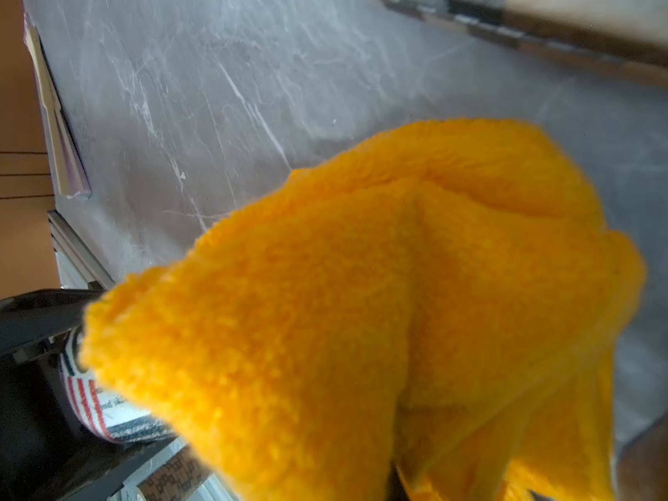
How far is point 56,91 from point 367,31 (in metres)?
0.469

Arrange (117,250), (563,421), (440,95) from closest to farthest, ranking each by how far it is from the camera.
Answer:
(563,421) → (440,95) → (117,250)

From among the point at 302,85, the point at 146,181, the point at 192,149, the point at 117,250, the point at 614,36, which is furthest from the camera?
the point at 117,250

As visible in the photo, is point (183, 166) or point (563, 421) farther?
point (183, 166)

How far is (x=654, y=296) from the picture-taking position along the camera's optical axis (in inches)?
3.31

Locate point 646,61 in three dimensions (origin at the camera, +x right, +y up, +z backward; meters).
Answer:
(0.072, 0.040, -0.061)

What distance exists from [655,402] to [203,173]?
259 millimetres

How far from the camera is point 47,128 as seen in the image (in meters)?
0.435

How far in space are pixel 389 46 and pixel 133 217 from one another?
0.313 meters

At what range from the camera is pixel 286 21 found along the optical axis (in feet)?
0.467

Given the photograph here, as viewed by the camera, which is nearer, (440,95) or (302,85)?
(440,95)

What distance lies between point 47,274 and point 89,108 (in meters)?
0.455

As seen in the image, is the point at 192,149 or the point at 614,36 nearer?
the point at 614,36

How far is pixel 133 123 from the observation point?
0.266m

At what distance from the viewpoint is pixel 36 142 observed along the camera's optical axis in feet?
1.612

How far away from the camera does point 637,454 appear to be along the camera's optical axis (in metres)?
0.091

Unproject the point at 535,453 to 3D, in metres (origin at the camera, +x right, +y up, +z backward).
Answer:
(0.063, -0.059, -0.086)

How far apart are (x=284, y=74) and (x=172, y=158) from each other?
0.454ft

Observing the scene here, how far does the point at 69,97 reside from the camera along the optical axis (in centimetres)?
35.6

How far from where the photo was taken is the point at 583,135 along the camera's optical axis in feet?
0.280

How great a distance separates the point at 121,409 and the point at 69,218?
469 mm

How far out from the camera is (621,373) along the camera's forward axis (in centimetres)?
9.3

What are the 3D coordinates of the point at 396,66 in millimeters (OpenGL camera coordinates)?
(26, 71, -115)
